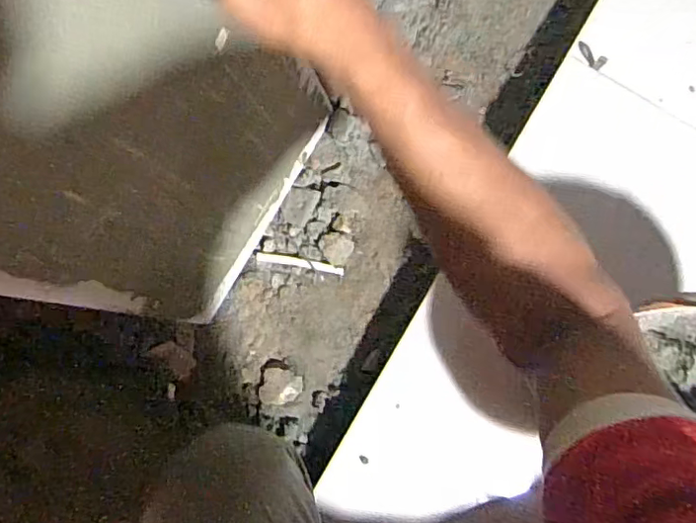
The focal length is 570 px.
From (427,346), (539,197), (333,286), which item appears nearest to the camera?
(539,197)

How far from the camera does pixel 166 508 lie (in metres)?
0.642

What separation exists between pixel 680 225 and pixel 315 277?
72.2cm

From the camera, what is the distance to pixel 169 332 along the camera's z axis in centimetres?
67.1

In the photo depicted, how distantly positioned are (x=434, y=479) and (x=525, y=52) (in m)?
0.494

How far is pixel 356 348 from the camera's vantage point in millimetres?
691

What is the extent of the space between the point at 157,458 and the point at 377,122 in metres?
0.511

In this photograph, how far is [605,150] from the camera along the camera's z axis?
1172 millimetres

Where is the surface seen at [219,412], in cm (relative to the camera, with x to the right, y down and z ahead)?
(-15.6, 18.3, 67.3)

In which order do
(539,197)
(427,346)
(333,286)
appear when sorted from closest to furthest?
(539,197) < (427,346) < (333,286)

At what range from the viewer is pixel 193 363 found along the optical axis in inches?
26.54

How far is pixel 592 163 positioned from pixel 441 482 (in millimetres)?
837

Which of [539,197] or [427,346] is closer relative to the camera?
[539,197]

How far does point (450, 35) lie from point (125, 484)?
65.3 cm

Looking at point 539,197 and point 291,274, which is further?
point 291,274

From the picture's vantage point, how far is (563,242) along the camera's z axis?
35.0 cm

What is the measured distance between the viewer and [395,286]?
68.9cm

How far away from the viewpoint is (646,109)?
1.083 m

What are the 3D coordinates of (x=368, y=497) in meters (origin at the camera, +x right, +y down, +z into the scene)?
(0.022, 0.262, 0.631)

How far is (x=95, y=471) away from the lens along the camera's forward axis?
63.8 cm

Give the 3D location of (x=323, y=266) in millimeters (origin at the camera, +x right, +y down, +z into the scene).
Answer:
(-31, 6, 683)

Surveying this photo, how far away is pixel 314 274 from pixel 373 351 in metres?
0.117
